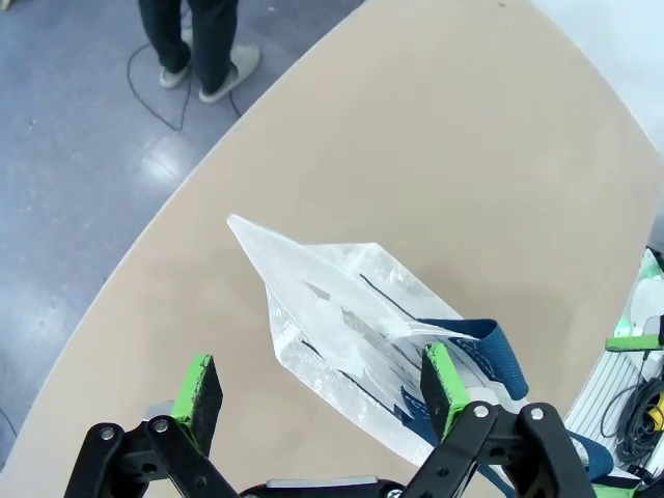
Prompt: Quick one: depth of the spot at <62, 121>?
Response: 1172mm.

Prompt: Quick one: depth of the spot at <382, 34>?
Response: 421mm.

Prompt: Quick one: depth of the spot at <634, 269>?
Response: 484mm.

